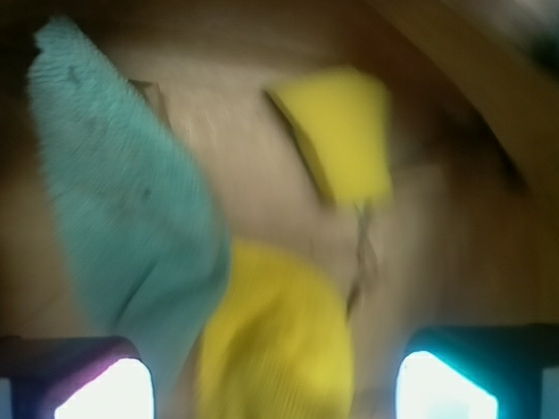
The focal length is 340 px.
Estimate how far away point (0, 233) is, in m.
0.13
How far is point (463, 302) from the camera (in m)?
0.17
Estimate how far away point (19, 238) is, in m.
0.14
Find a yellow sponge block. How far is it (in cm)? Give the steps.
Pixel: (340, 133)
Opposite edges: (303, 155), (387, 112)
Size in pixels = sqrt((387 - 303)^2 + (155 - 112)^2) = 94 px
Real size: about 3.7 cm
Depth = focal length * real size / size in pixels = 340 * 3.7 / 94 = 13.4 cm
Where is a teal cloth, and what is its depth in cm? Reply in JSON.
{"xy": [127, 204], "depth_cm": 13.3}
